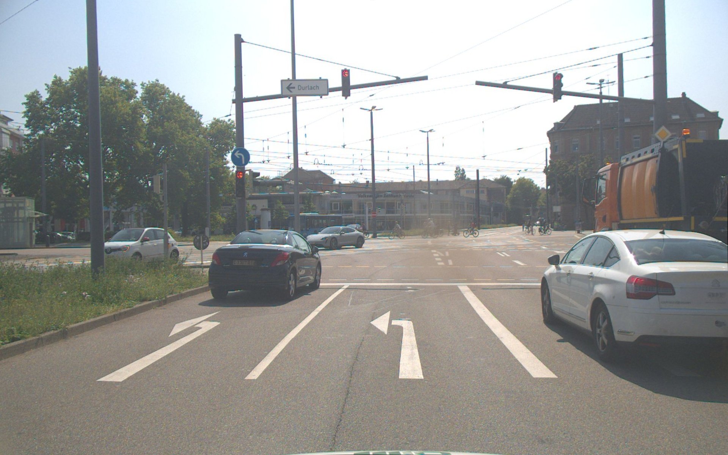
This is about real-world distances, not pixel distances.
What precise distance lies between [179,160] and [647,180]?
71615mm

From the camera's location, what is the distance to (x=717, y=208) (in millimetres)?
11335

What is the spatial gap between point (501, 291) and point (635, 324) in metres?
8.22

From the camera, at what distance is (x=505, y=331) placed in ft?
29.4

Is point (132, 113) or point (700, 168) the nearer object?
point (700, 168)

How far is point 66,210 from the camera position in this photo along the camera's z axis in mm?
65980

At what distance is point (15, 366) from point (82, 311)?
73.8 inches

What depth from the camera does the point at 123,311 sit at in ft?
32.8

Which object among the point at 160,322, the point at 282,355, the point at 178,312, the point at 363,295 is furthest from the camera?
the point at 363,295

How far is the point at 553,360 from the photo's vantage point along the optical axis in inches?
276

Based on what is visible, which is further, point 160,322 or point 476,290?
point 476,290

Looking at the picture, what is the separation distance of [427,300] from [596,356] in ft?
18.6

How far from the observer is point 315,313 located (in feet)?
35.1

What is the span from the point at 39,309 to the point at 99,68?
7007mm

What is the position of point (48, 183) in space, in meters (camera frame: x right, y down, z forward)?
(-35.82, -4.31, 68.22)

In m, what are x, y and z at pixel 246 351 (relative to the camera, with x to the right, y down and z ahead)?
(-1.49, 1.47, 7.39)

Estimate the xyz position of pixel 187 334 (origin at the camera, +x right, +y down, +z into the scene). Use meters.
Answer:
(-2.53, 1.45, 8.48)

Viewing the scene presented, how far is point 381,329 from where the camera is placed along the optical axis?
898cm

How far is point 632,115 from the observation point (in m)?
35.8

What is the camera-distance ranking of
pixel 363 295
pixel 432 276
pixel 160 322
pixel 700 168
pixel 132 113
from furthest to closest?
pixel 132 113
pixel 432 276
pixel 363 295
pixel 700 168
pixel 160 322

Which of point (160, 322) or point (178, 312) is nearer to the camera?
point (160, 322)

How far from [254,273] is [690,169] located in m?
8.66

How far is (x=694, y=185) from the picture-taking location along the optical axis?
1193 centimetres
